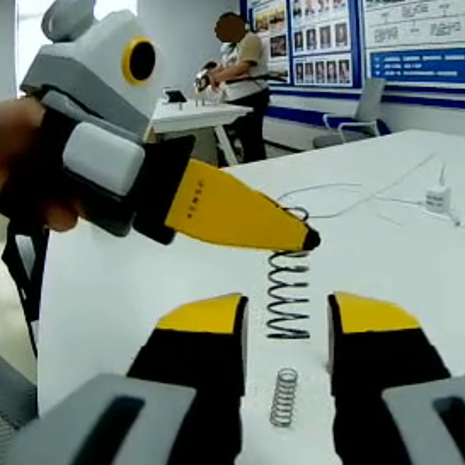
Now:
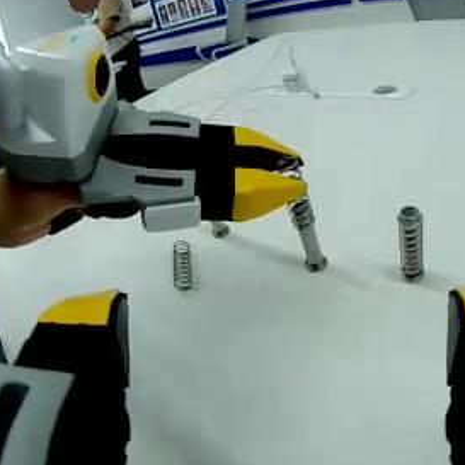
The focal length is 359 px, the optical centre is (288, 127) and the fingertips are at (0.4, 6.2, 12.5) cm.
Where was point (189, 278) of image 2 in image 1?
[289, 413]
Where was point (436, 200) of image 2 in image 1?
out of view
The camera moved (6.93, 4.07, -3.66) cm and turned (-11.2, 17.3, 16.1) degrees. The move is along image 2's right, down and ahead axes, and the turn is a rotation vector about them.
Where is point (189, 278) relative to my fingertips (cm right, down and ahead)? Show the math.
Match in image 1: (289, 413)
Lens distortion: too large to triangulate
Depth ≈ 26.8 cm
Right of the camera ≈ -8.2 cm
Down from the camera ≈ 12.4 cm
From the fingertips = (right, down, depth) − fingertips = (-8.2, 12.4, 26.8) − (0.4, 6.2, 12.5) = (-8.6, 6.2, 14.3) cm
Between the fingers? no
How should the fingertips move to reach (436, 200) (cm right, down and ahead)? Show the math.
Match in image 1: out of view, so can't triangulate
Depth ≈ 28.9 cm
Right of the camera ≈ 12.9 cm
Down from the camera ≈ 6.4 cm
From the fingertips = (right, down, depth) − fingertips = (12.9, 6.4, 28.9) − (0.4, 6.2, 12.5) = (12.5, 0.2, 16.4) cm
Between the fingers? no
